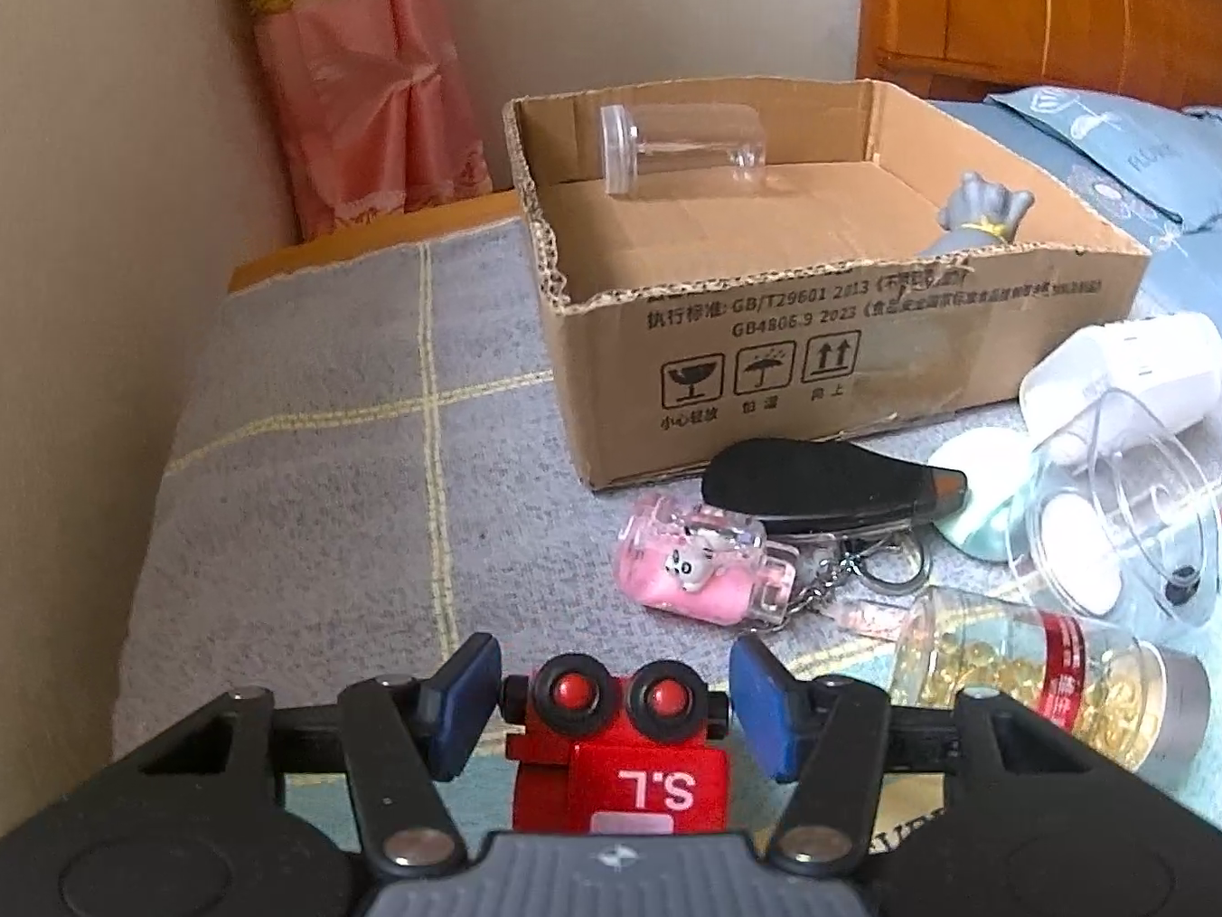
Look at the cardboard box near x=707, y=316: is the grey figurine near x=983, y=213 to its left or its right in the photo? right
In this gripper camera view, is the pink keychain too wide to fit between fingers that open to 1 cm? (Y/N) Y
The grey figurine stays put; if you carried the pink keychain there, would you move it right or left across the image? right
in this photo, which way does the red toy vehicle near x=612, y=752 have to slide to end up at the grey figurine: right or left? right
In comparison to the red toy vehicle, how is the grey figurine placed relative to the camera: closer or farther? farther
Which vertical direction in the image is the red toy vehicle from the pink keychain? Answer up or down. down
